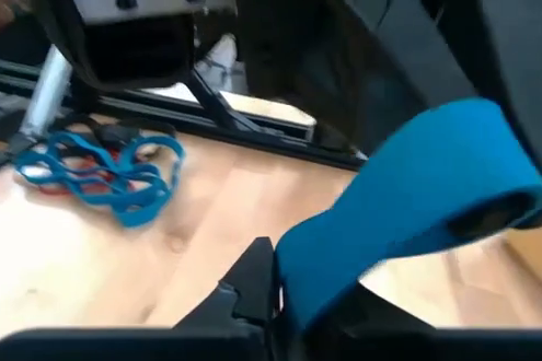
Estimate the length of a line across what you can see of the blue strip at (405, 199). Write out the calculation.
Real size ≈ 5.3 cm
Edge pixels: (279, 263), (519, 143)
Apparent size = √((519 - 279)² + (263 - 143)²) = 268 px
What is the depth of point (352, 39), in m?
0.076
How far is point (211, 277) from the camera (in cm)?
29.8
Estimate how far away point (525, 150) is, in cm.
5.8
